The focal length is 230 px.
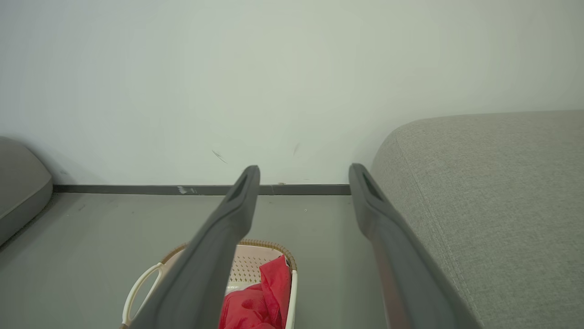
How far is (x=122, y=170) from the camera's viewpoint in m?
0.819

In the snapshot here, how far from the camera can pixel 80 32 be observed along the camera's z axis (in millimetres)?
526

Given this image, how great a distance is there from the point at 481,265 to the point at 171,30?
660mm

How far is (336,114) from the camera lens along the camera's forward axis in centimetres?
56.4

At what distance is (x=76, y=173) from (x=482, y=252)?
4.059 ft

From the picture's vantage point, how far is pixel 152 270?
1.396ft

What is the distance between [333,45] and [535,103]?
45.9 centimetres

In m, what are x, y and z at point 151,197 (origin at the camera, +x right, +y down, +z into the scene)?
(-0.539, 0.127, 0.852)

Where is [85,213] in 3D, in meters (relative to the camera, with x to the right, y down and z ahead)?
(-0.783, 0.186, 0.825)

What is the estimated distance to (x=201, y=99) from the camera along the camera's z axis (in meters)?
0.594

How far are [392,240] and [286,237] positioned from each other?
0.600m

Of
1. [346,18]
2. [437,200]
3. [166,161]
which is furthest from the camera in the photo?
[166,161]

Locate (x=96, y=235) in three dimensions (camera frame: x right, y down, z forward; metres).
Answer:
(-0.654, 0.237, 0.731)

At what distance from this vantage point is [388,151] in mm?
406

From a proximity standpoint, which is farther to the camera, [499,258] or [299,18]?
[299,18]

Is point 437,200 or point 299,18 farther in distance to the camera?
point 299,18

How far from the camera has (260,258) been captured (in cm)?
48.6

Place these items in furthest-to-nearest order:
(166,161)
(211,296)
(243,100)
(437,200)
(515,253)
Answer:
(166,161) > (243,100) > (437,200) > (515,253) > (211,296)

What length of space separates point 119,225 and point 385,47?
95.0 centimetres

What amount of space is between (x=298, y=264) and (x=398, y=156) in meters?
0.371

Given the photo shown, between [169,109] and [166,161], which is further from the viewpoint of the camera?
[166,161]

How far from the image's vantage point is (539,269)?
17.4cm

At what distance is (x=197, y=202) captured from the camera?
79.8 centimetres
